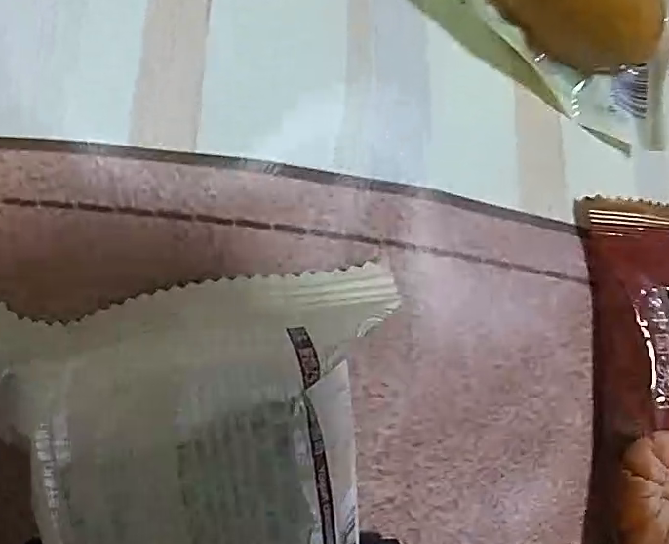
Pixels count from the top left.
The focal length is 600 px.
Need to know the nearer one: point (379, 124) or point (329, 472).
Point (329, 472)
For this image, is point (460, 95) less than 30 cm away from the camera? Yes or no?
Yes
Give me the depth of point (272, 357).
9.3 cm
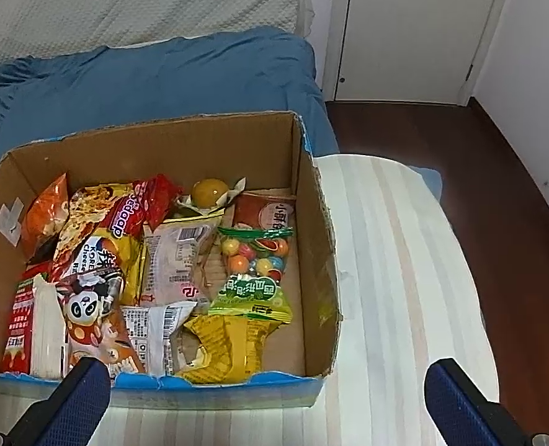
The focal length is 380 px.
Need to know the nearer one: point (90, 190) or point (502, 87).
Point (90, 190)
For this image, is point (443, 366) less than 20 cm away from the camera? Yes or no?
Yes
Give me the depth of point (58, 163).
38.8 cm
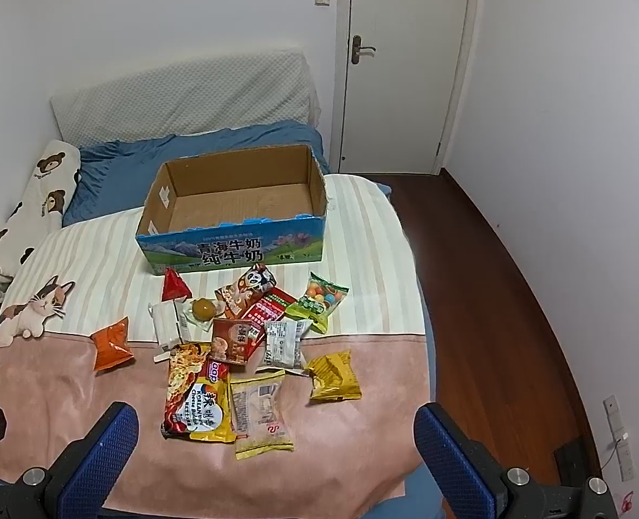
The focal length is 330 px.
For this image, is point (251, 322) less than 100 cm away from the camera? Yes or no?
Yes
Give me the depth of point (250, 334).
52.4 cm
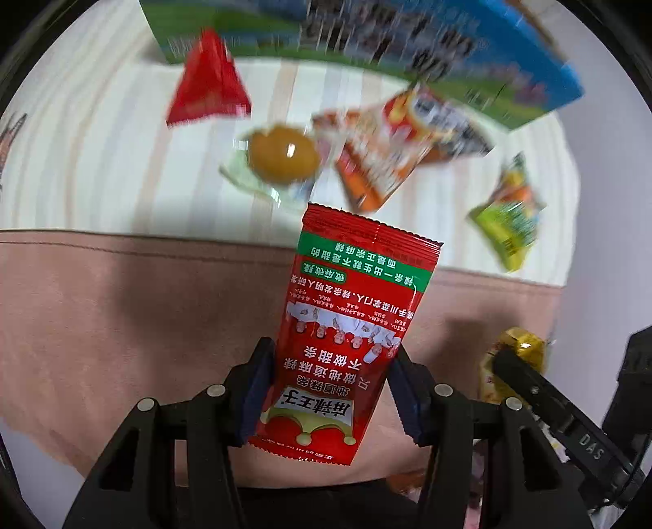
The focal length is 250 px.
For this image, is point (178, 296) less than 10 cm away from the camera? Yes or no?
No
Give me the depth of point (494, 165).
21.6 cm
